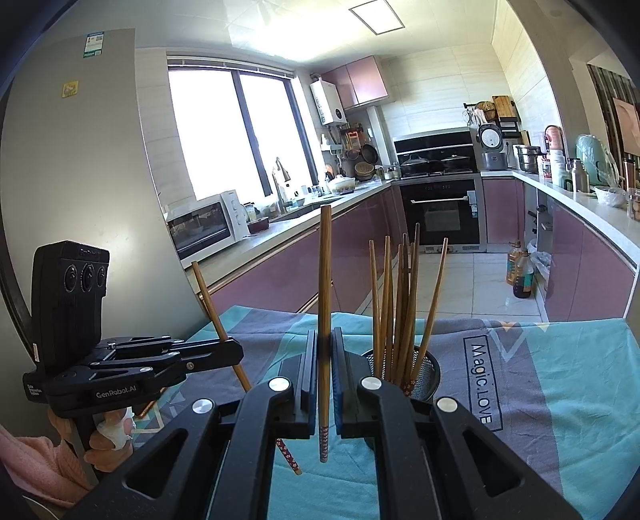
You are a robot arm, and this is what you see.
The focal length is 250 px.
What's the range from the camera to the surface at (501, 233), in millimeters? ~1833mm
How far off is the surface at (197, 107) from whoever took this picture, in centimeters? ~125.1cm
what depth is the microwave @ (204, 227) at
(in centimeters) ~91.3cm
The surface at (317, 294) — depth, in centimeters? ~124.1cm
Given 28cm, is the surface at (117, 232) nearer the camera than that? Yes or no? no
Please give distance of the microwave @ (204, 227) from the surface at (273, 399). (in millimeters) ~996mm
